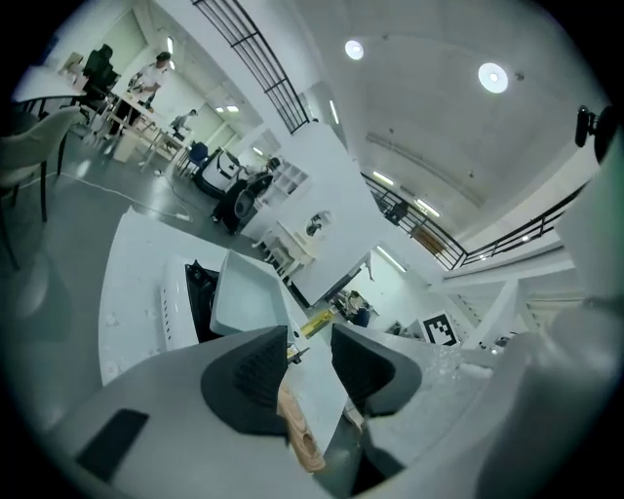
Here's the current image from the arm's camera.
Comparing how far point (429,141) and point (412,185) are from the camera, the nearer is point (429,141).
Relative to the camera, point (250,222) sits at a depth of 2.72 m.
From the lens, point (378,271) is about 3.87 m away.
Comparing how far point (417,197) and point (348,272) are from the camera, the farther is point (417,197).
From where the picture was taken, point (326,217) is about 2.62 m away.
